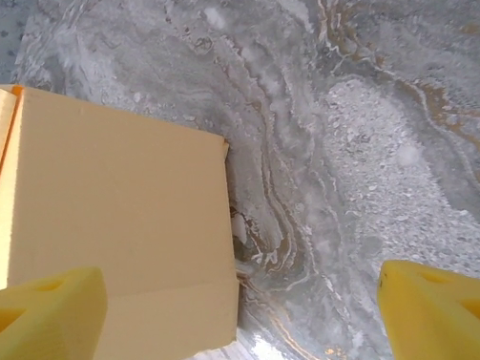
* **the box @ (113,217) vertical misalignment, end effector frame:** 4.7cm down
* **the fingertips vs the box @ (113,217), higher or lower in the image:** Lower
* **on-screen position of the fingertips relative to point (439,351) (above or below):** Above
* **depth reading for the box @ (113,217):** 19.4cm
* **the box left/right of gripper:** Left
